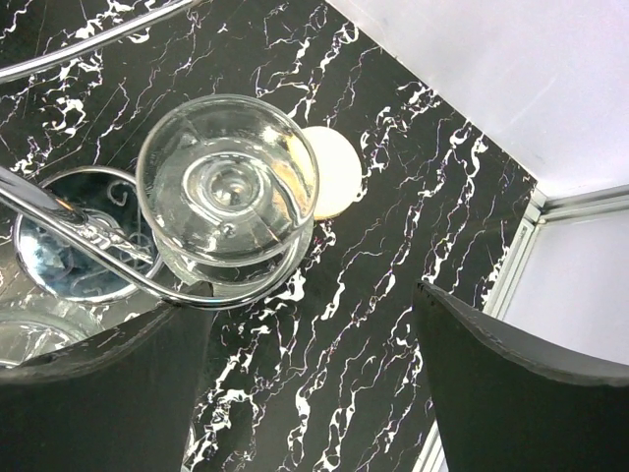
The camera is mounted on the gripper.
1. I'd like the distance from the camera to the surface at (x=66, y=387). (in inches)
2.4
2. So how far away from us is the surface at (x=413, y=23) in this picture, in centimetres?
48.8
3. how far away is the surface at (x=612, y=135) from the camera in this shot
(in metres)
0.480
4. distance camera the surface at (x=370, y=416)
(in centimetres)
48.5
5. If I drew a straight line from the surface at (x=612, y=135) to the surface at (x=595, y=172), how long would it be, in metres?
0.080
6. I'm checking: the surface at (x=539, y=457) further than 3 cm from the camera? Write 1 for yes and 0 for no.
1
